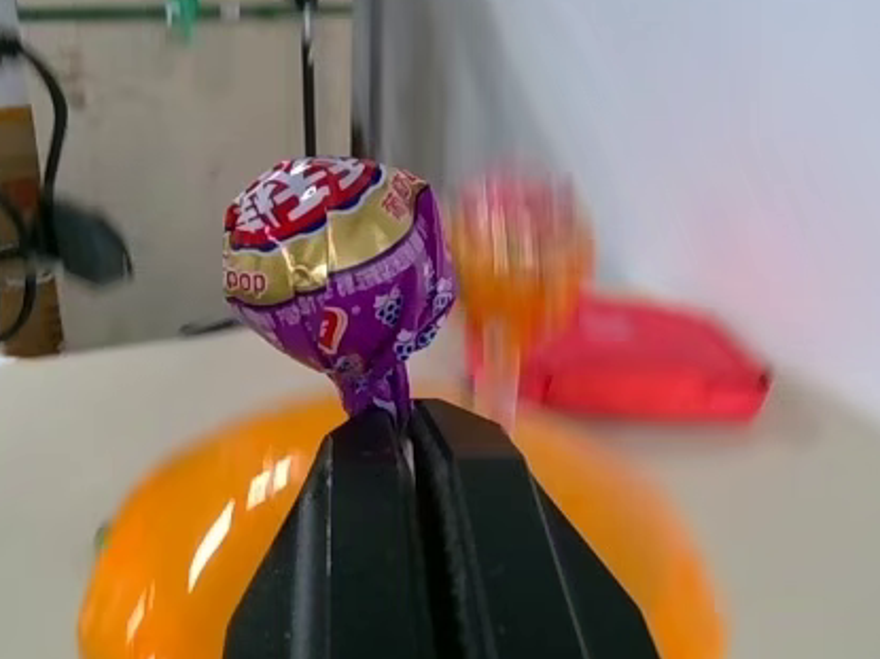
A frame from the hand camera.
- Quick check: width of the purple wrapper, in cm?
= 2.9
